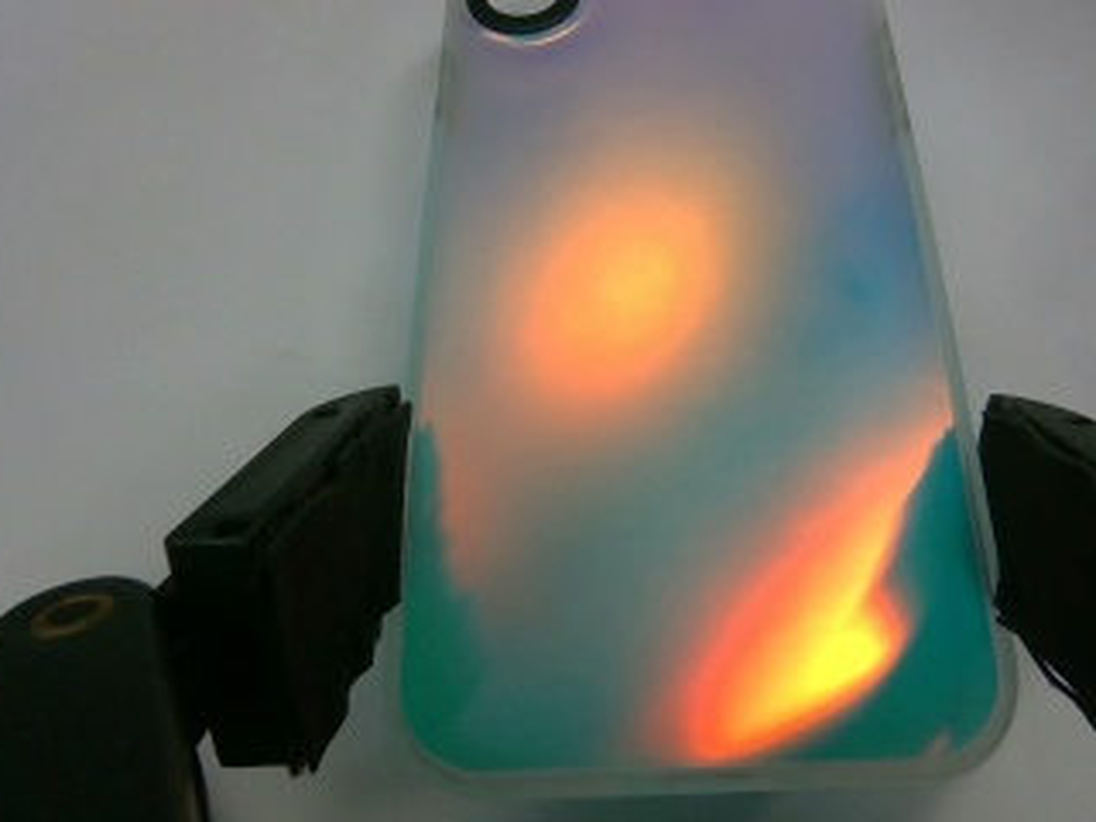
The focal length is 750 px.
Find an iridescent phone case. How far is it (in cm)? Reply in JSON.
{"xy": [696, 625], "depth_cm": 8.0}
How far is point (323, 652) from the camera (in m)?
0.069
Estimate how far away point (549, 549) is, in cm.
8.4
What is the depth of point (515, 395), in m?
0.090
